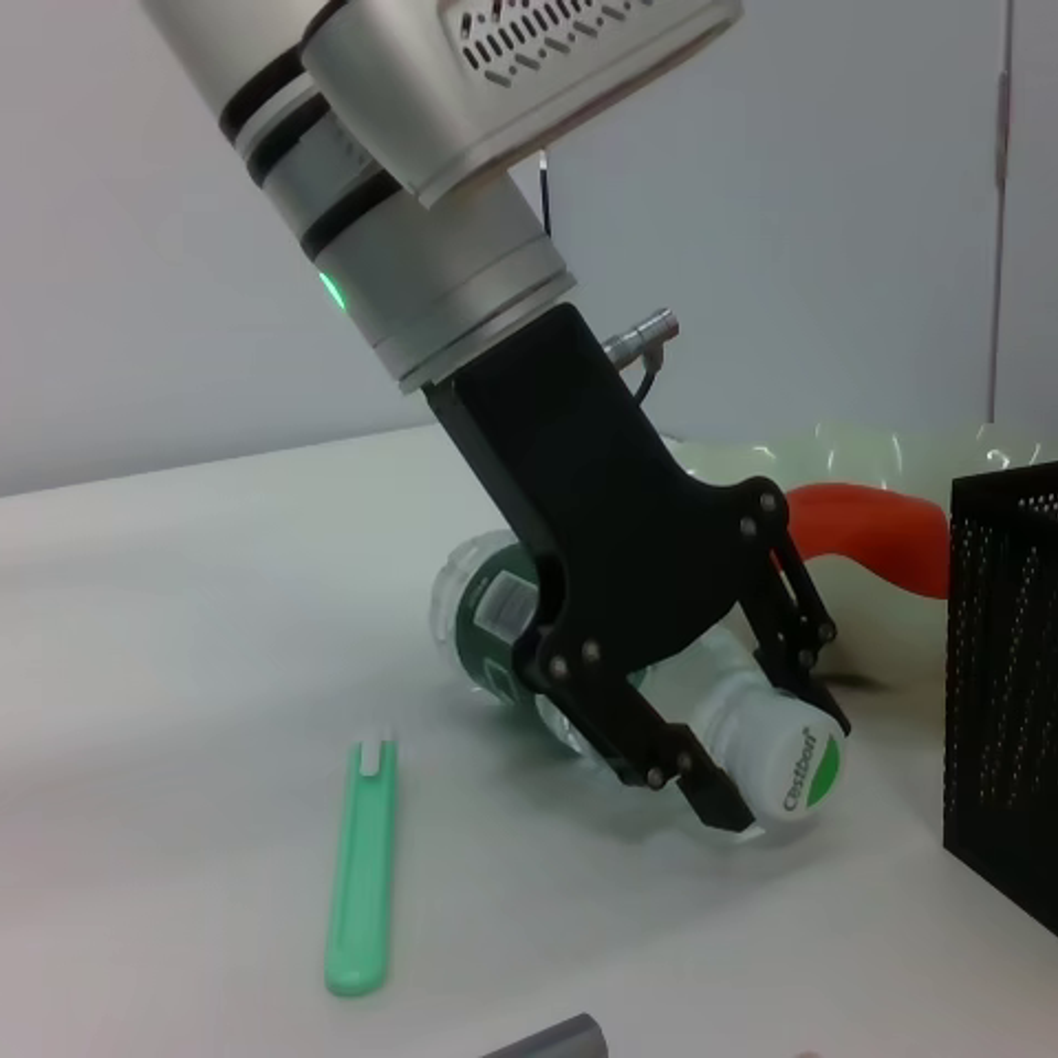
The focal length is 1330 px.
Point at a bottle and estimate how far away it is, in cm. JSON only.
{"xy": [479, 629], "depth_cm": 44.4}
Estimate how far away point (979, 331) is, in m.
0.626
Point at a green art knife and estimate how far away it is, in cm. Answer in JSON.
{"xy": [360, 862], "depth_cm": 37.6}
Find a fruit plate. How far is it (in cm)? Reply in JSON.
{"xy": [904, 448], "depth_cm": 61.7}
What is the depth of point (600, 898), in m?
0.368
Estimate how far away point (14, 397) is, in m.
0.801
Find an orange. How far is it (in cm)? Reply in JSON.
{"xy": [871, 532], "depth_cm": 46.9}
